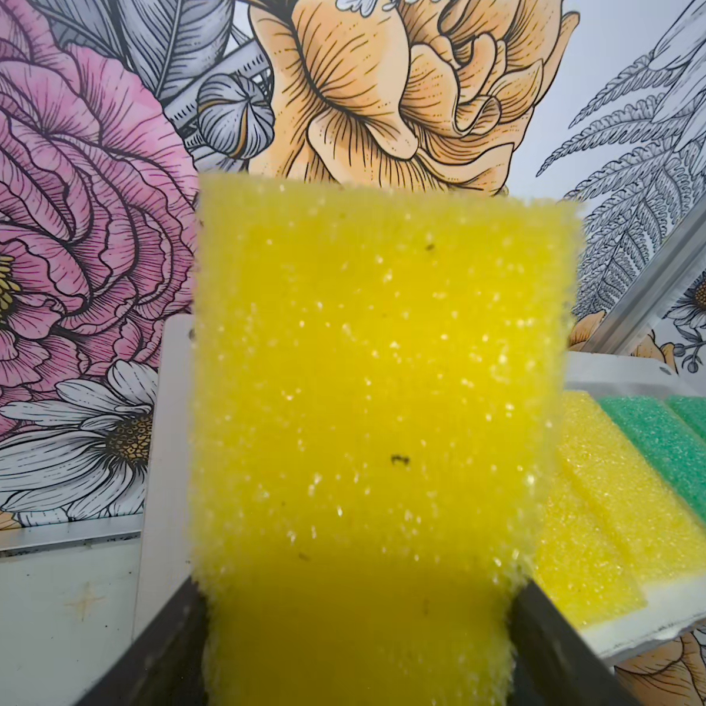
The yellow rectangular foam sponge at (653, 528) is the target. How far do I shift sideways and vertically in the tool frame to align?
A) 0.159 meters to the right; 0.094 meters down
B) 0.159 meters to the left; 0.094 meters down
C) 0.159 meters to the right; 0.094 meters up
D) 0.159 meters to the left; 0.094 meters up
A
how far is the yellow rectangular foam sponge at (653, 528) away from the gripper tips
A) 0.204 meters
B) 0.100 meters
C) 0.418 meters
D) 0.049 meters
A
